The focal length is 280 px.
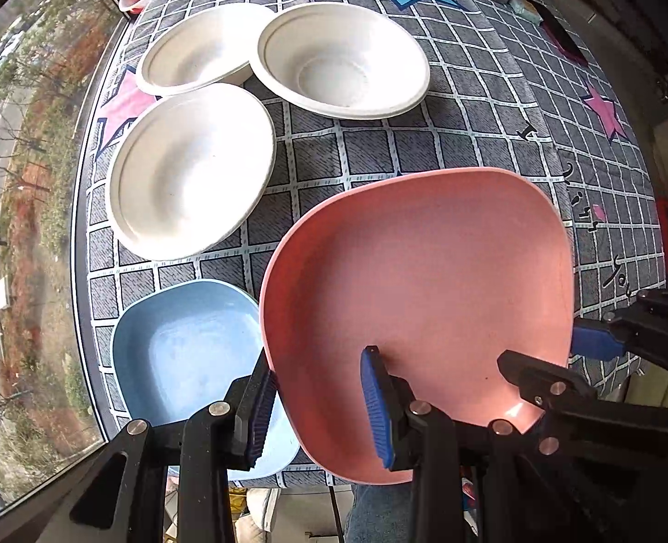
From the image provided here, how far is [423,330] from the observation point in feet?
0.382

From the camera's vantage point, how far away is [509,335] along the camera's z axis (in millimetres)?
112

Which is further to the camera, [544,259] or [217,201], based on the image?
[217,201]

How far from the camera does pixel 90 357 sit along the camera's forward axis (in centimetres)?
16.8

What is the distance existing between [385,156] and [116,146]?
23.1cm

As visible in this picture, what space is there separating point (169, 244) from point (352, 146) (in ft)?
0.455

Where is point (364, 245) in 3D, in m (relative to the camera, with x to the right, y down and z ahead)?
(0.012, -0.010, 0.113)

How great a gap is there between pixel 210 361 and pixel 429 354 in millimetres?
139

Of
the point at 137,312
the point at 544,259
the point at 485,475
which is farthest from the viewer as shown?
the point at 137,312

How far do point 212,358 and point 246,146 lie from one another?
0.146 meters

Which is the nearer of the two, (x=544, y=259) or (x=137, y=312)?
(x=544, y=259)

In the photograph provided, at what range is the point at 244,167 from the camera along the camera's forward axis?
0.173 m

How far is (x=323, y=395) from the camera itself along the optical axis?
0.118 metres

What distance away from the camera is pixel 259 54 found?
0.137 meters

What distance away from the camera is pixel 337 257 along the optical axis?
0.114 metres

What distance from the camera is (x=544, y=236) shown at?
0.332 ft

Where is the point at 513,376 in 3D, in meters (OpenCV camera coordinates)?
(0.075, 0.042, 0.095)

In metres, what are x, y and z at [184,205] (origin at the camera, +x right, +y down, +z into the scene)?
(-0.105, -0.048, 0.176)

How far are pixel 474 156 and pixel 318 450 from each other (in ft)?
0.700

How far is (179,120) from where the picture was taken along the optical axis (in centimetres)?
17.0

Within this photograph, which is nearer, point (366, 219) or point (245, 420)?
point (245, 420)

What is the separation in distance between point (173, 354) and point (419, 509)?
18.5 cm

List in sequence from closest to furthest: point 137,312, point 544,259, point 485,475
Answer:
point 485,475
point 544,259
point 137,312
